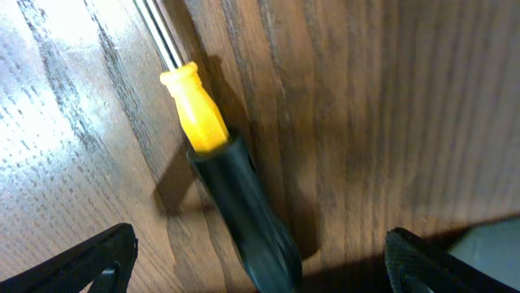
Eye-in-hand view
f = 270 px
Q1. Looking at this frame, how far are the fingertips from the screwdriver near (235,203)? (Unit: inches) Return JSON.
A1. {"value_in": 0.8}

